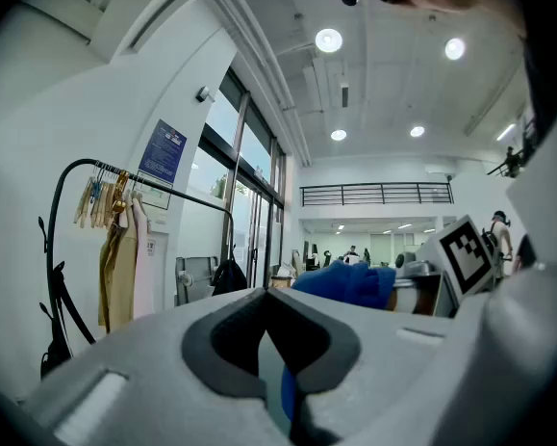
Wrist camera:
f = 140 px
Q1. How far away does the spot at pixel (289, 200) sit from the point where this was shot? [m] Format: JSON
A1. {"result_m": 4.507}

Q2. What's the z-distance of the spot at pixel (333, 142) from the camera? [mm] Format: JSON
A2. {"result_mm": 4890}

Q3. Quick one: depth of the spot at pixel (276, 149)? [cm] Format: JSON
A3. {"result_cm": 412.1}

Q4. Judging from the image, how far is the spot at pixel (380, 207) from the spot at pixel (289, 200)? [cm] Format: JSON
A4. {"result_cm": 336.4}

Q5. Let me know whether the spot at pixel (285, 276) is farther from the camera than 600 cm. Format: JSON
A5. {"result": false}

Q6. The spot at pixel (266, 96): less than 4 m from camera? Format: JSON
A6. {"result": true}

